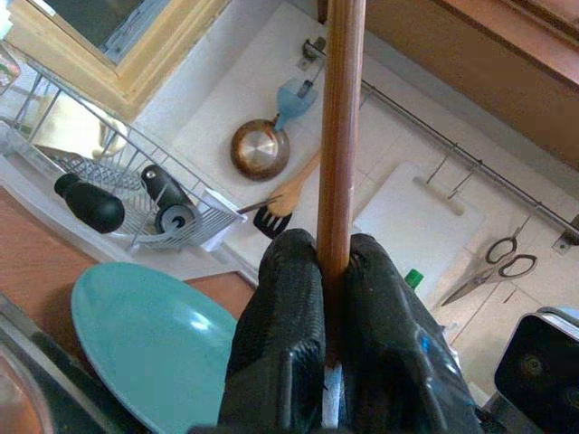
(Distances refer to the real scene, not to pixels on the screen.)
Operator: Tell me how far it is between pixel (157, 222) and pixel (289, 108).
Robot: Roughly 431 millimeters in a straight line.
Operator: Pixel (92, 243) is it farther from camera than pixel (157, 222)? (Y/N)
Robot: N
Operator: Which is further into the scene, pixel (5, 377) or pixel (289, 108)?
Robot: Pixel (289, 108) is farther.
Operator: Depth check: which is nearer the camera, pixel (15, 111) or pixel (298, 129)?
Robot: Pixel (15, 111) is the nearer one.
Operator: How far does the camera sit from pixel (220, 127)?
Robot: Pixel (220, 127) sits about 887 millimeters away.
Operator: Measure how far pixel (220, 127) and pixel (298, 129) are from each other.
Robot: Approximately 192 millimeters.
